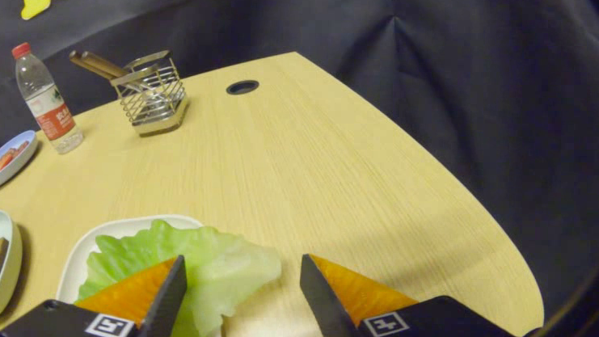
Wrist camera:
Q1. What is the depth value of the surface at (175, 103), in inches? Leave out the unit.
A1. 13.7

Q2. What is the depth value of the surface at (255, 205), in inches? Leave out the unit.
A2. 8.5

Q3. What is the depth value of the surface at (266, 153), in inches? Leave out the unit.
A3. 10.9

Q4. What is the depth value of the surface at (254, 23), in inches? Leave out the unit.
A4. 23.1

Q5. What is the depth value of the surface at (445, 35), in inches? Leave out the unit.
A5. 18.8

Q6. What is the depth value of the surface at (31, 183), in inches? Leave out the unit.
A6. 9.9

Q7. How much distance separates the camera from the surface at (59, 224), in inches? Leave out the unit.
A7. 7.5

Q8. How far is the surface at (175, 103) to the surface at (445, 35), in inches? Leave out the unit.
A8. 24.7

